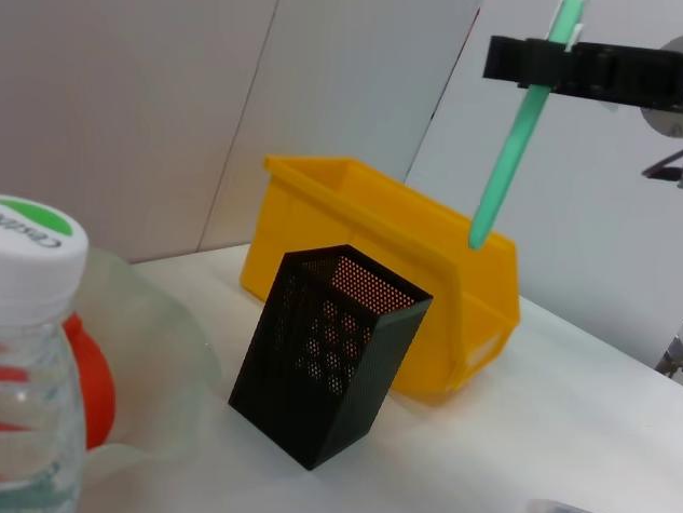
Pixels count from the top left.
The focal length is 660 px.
Identify whichever of the spot at pixel (328,225) and the spot at pixel (582,199) lies farther from the camera. spot at pixel (582,199)
Estimate depth: the holder at pixel (326,348). Measure in centimeters. A rough figure will do. Digits only. 37
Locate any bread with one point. bread not visible
What is the depth value of the spot at pixel (438,313), in centimeters? A rough figure will do. Digits only. 47
